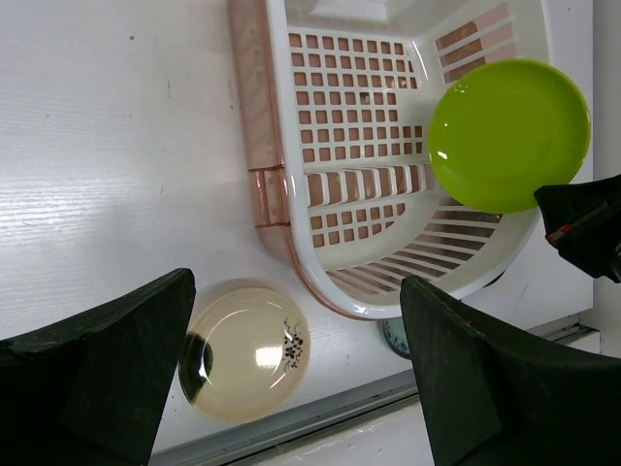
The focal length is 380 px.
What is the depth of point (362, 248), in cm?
49.1
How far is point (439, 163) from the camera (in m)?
0.43
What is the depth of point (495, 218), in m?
0.44
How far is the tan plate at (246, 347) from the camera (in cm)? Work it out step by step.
Real size ≈ 14.9 cm
Opposite edges: (214, 416), (276, 292)
Size in the image = √((276 − 214)² + (416 − 292)²) = 139 px
Distance from the camera = focal length × real size / size in the image = 380 × 14.9 / 139 = 40.7 cm
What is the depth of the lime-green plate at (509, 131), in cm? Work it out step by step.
Real size ≈ 13.6 cm
Opposite edges: (466, 75), (544, 185)
Size in the image = √((544 − 466)² + (185 − 75)²) = 135 px
Distance from the camera = focal length × real size / size in the image = 380 × 13.6 / 135 = 38.3 cm
